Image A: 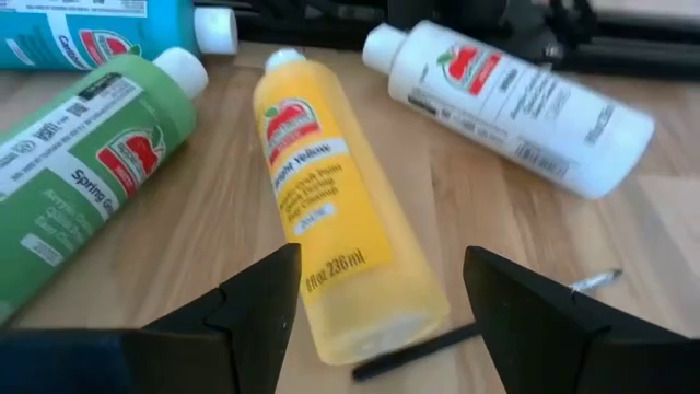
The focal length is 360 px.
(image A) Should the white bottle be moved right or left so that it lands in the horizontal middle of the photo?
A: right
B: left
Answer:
B: left
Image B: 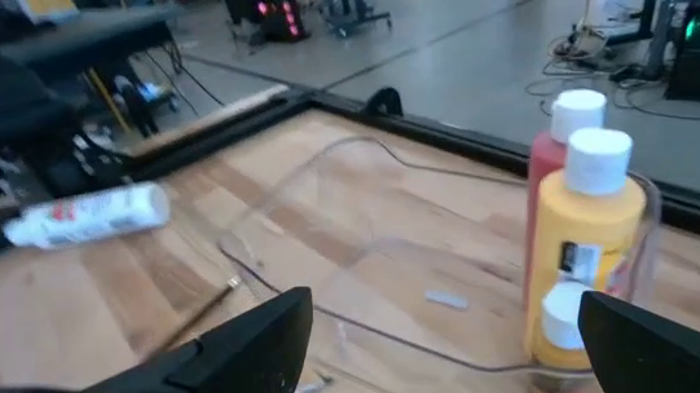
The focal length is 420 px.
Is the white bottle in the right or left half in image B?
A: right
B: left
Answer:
B: left
